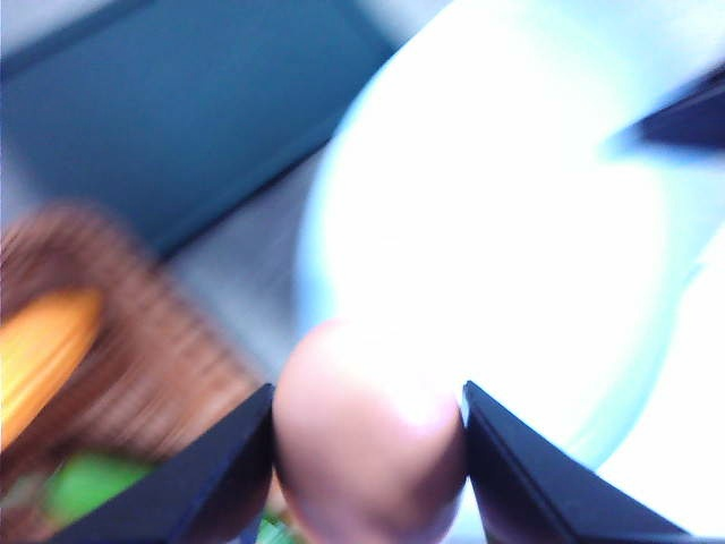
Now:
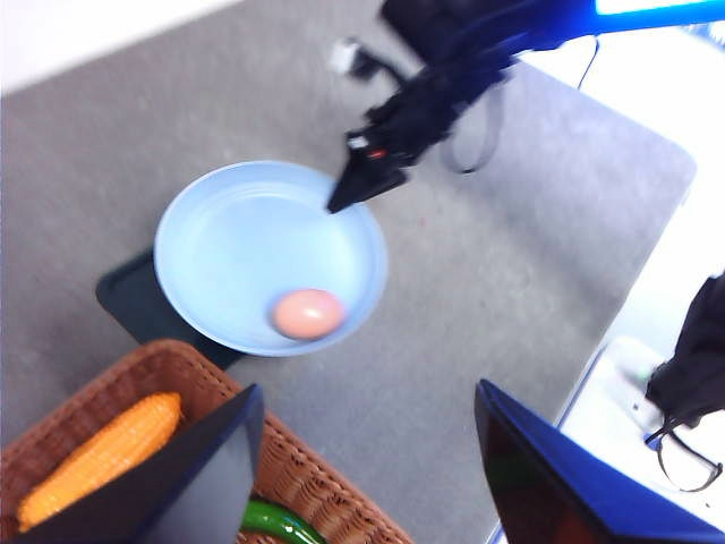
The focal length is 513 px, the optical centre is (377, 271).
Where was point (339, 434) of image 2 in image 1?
hidden
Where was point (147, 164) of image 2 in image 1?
out of view
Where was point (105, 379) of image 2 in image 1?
out of view
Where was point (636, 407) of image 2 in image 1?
out of view
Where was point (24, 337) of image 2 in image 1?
out of view
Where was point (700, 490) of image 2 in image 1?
out of view
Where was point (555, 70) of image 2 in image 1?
out of view
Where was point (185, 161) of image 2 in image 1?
out of view
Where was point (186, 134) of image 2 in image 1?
out of view
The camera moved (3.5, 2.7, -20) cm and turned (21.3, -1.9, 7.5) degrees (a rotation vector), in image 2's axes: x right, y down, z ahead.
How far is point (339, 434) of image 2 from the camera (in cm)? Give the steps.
In image 1: hidden, so can't triangulate
Estimated depth ≈ 49.1 cm
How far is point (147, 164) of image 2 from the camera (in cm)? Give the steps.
In image 1: out of view, so can't triangulate
Estimated depth ≈ 66.3 cm
